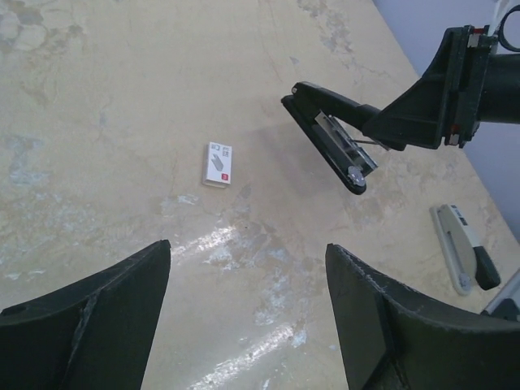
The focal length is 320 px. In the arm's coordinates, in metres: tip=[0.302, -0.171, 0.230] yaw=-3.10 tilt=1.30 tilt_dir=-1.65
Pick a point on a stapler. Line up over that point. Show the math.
Stapler: at (329, 138)
Where the gripper would land: (173, 301)
Gap right in the image ~ 0.148 m
Gap up in the image ~ 0.183 m
Image right, in the arm's axes = (cos(yaw), sin(yaw)) = (cos(-3.10), sin(-3.10)) = (-0.999, -0.042)
Image up, in the arm's axes = (-sin(yaw), cos(yaw)) = (0.042, -0.999)
Move = gap right * image right + gap up * image up = 0.148 * (-0.999, -0.042) + 0.183 * (0.042, -0.999) = (-0.140, -0.189) m
Goal = tip + move = (0.302, -0.171) + (-0.140, -0.189) = (0.162, -0.360) m
Distance to move = sqrt((-0.140)**2 + (-0.189)**2) = 0.235 m
Lined up before moving (within 0.02 m)? 0.235 >= 0.02, so no
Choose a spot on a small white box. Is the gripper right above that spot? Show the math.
Small white box: at (217, 165)
Where the gripper would land: (173, 301)
Gap right in the image ~ 0.033 m
Gap up in the image ~ 0.160 m
Image right, in the arm's axes = (cos(yaw), sin(yaw)) = (cos(-3.10), sin(-3.10)) = (-0.999, -0.042)
Image up, in the arm's axes = (-sin(yaw), cos(yaw)) = (0.042, -0.999)
Move = gap right * image right + gap up * image up = 0.033 * (-0.999, -0.042) + 0.160 * (0.042, -0.999) = (-0.026, -0.161) m
Goal = tip + move = (0.302, -0.171) + (-0.026, -0.161) = (0.276, -0.332) m
Distance to move = sqrt((-0.026)**2 + (-0.161)**2) = 0.163 m
Lined up (within 0.02 m)? 0.163 >= 0.02, so no
